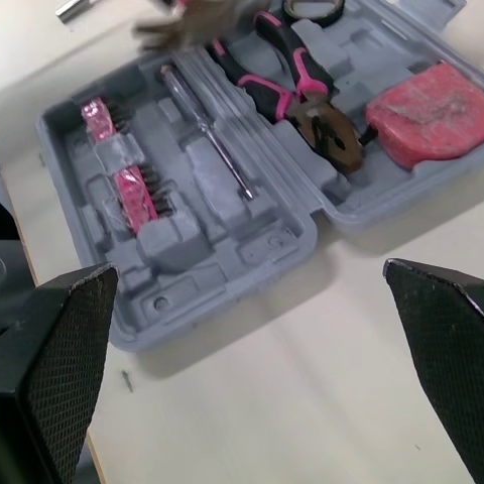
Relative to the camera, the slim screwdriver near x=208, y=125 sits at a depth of 252 mm.
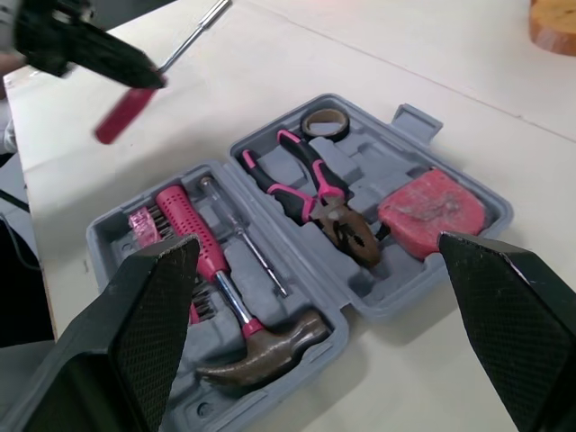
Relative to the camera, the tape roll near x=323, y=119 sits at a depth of 325 mm.
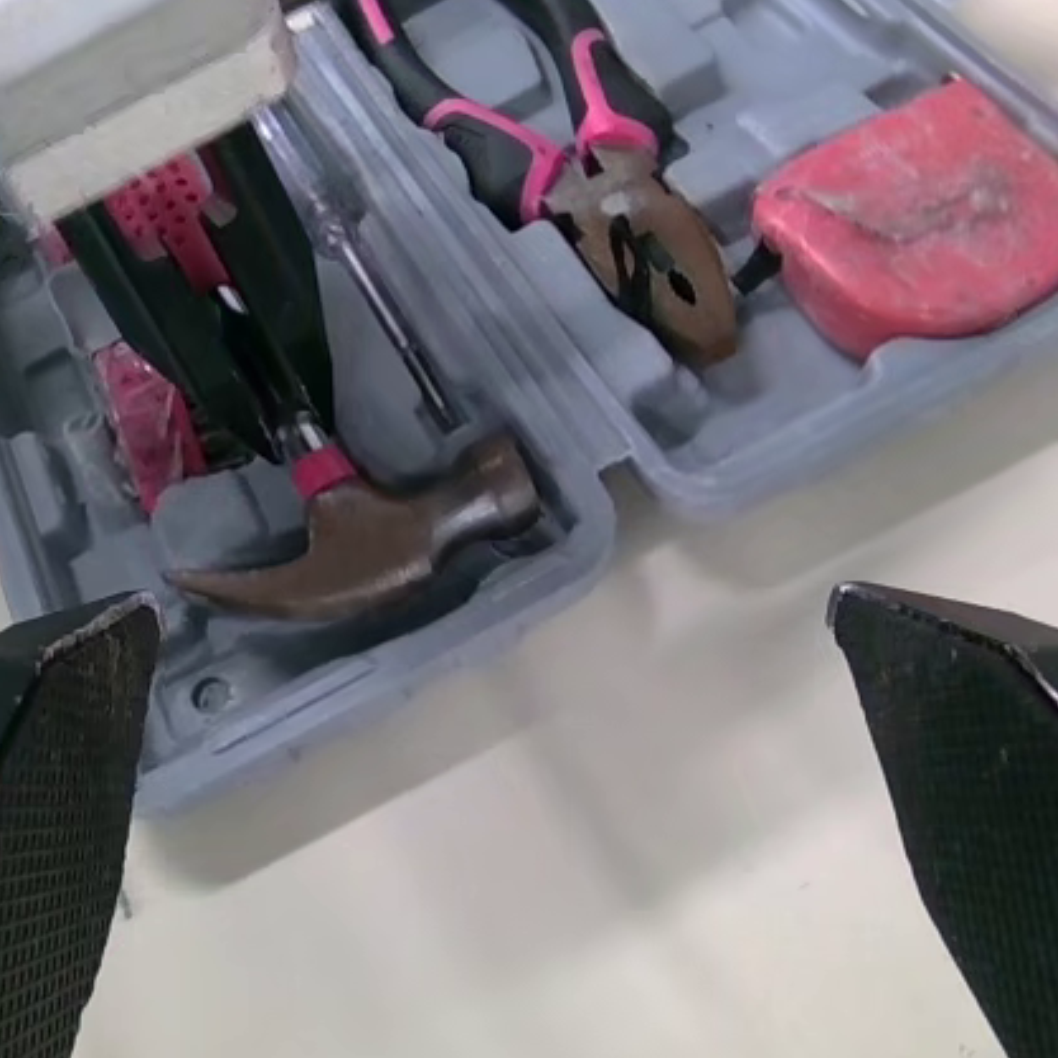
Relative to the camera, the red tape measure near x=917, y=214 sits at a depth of 207 mm.
